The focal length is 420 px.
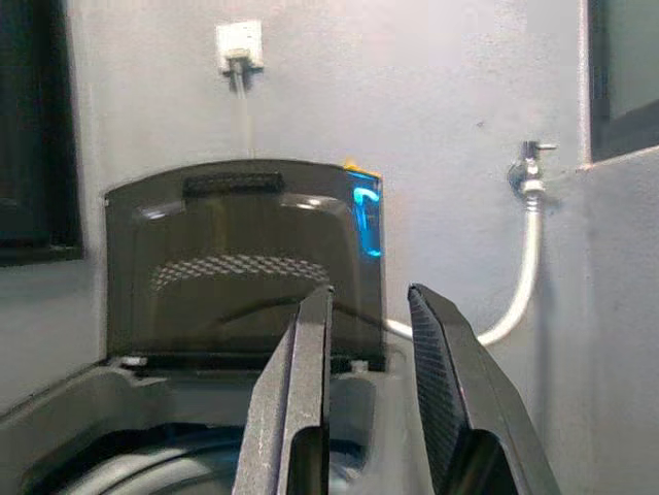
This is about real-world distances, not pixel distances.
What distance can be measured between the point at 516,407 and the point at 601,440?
2.490 feet

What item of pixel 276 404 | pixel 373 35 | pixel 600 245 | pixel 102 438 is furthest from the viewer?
pixel 373 35

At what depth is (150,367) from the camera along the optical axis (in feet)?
1.999

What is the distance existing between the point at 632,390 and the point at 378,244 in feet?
1.348

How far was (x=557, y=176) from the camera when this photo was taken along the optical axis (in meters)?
0.694

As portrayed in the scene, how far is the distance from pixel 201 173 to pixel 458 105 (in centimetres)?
45.3

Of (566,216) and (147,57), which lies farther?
(147,57)

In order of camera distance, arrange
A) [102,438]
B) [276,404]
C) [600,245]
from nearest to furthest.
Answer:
[276,404]
[102,438]
[600,245]

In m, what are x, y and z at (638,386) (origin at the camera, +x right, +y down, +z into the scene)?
(0.422, 0.195, 0.568)

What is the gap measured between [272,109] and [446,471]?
76.9cm

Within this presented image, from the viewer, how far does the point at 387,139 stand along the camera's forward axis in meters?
0.750

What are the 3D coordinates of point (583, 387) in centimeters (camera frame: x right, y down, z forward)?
(42.0, 23.9, 68.9)

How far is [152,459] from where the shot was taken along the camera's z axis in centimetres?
56.3

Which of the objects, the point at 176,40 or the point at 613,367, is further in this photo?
the point at 176,40

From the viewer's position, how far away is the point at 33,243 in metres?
0.737

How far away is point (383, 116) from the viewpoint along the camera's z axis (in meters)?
0.751

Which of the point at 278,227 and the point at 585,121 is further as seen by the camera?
the point at 585,121

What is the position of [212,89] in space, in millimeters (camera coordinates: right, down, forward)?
(-223, -291, 791)

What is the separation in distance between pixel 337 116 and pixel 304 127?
2.52 inches

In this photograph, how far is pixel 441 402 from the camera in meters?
0.079

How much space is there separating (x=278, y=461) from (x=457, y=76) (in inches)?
30.48

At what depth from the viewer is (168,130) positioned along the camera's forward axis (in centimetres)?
80.9

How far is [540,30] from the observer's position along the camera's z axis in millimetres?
701
